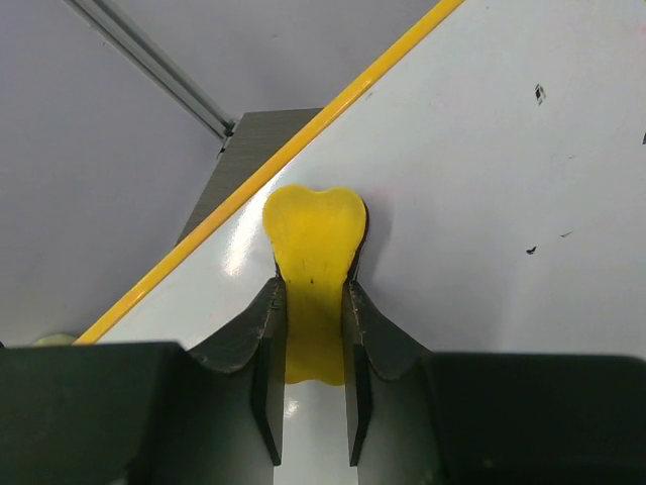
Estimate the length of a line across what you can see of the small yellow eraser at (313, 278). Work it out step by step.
Physical size: about 6.6 cm
Edge pixels: (311, 378), (315, 192)
Size in pixels = sqrt((315 - 311)^2 + (378 - 192)^2) = 186 px
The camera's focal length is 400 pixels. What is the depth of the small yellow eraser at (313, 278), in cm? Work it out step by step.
Depth = focal length * physical size / size in pixels = 400 * 6.6 / 186 = 14.2 cm
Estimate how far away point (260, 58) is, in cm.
45.6
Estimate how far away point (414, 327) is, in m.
0.160
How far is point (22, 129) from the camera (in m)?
0.423
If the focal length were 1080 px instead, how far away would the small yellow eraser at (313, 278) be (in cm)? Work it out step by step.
Depth = focal length * physical size / size in pixels = 1080 * 6.6 / 186 = 38.3 cm
